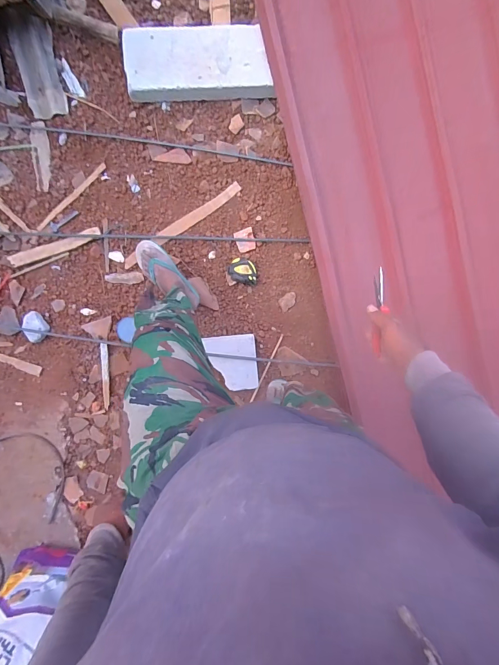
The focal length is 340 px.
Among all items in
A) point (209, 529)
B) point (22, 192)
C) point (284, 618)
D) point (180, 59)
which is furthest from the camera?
point (22, 192)

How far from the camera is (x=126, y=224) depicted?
1.283 m

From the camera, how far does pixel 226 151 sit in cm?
125.2

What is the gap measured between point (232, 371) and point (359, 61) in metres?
1.179

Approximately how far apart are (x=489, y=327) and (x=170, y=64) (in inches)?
58.57

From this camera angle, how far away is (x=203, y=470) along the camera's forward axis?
32.3cm

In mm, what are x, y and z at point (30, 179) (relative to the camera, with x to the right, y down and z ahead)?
(-840, -586, 1285)

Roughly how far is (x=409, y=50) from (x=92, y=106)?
3.788 ft

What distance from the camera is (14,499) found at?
1307mm

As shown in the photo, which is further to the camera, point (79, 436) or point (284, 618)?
point (79, 436)

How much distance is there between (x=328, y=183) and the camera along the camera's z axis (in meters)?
1.233

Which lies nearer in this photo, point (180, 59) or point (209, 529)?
point (209, 529)

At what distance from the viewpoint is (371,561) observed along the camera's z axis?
0.202 meters

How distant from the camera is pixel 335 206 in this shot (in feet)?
4.072

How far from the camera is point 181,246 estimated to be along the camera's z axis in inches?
50.58

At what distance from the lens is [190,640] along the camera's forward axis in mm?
181

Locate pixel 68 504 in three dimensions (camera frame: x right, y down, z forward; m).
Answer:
(-0.710, 0.677, 1.320)

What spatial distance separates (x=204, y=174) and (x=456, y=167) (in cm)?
91.1

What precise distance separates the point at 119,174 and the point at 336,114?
2.710 feet

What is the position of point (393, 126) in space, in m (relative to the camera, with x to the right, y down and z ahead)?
(0.513, -0.730, 1.190)

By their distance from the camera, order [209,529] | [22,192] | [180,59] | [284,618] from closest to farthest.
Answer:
[284,618]
[209,529]
[180,59]
[22,192]

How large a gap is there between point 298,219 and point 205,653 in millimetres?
1266

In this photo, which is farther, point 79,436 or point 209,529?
point 79,436
